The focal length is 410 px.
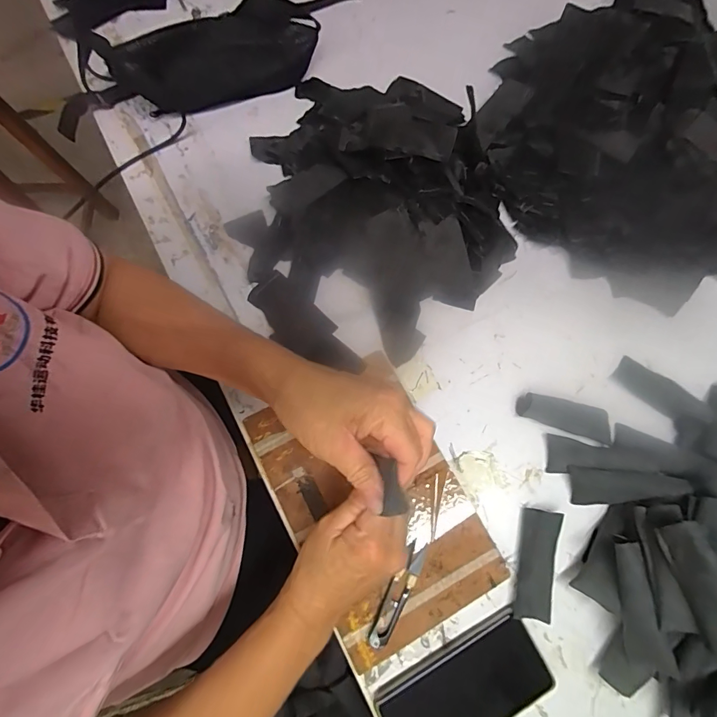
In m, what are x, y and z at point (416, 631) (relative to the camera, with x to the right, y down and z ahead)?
(0.056, 0.264, 0.391)

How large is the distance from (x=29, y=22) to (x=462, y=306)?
2.380 metres

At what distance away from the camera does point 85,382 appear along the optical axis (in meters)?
0.259

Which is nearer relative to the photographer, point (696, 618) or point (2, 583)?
point (2, 583)

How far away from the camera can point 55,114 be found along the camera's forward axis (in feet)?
5.447

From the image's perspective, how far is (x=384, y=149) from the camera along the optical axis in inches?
19.76

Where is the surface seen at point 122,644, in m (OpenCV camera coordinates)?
(-0.140, 0.170, 0.242)

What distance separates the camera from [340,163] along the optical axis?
51.6 cm

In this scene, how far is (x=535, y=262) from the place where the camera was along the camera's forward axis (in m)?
0.544

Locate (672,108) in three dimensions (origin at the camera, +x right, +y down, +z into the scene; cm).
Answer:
(42.5, -33.9, 54.9)

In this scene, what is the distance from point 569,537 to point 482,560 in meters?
0.104

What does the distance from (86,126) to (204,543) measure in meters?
1.953

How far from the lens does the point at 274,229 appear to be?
0.523 m

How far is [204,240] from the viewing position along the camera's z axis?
1.751 feet

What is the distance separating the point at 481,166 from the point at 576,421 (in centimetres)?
35.2

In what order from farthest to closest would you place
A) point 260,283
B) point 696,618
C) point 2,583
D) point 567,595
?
point 260,283, point 567,595, point 696,618, point 2,583

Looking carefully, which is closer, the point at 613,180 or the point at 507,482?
the point at 507,482

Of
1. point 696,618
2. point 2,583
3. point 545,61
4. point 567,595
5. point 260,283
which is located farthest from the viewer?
point 545,61

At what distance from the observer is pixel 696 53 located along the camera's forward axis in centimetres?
54.7

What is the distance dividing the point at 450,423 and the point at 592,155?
38.3 cm

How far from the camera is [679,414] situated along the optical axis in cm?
47.2

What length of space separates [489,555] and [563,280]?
1.162ft

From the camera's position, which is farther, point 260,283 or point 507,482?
point 260,283
